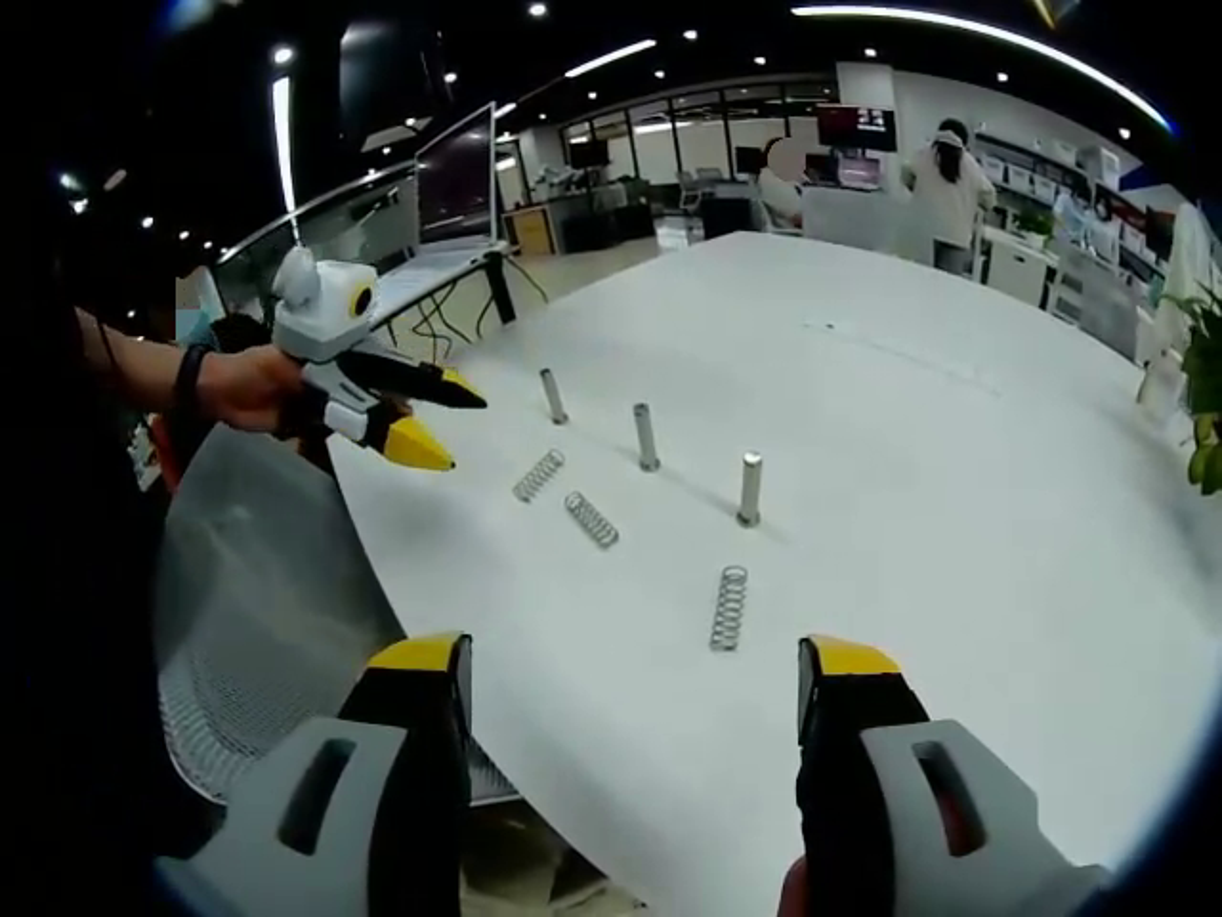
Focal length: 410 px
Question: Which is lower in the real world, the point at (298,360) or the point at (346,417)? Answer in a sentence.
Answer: The point at (346,417) is lower.

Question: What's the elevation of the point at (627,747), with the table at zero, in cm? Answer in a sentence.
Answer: Its height is 0.0 cm.

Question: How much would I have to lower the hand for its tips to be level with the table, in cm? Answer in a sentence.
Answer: The tips are 9.3 cm up.

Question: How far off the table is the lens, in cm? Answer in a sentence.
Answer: The camera is at 22.1 cm.

